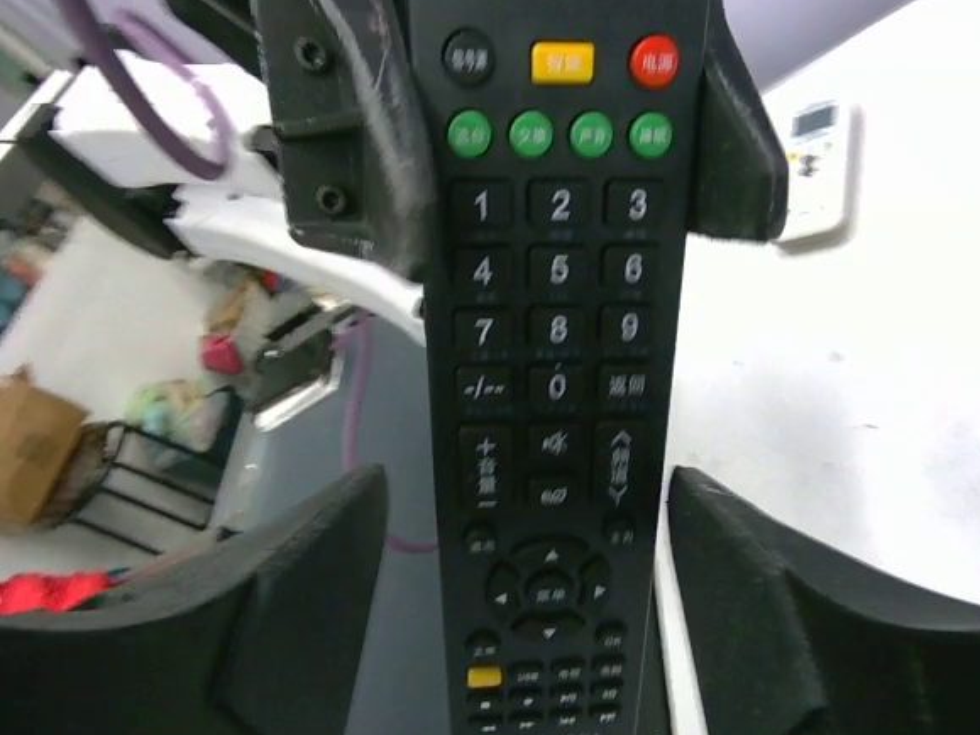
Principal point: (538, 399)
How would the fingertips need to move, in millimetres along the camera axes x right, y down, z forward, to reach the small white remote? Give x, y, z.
197, -179, 304
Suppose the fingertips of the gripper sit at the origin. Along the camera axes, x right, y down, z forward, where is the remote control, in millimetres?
5, -21, -22
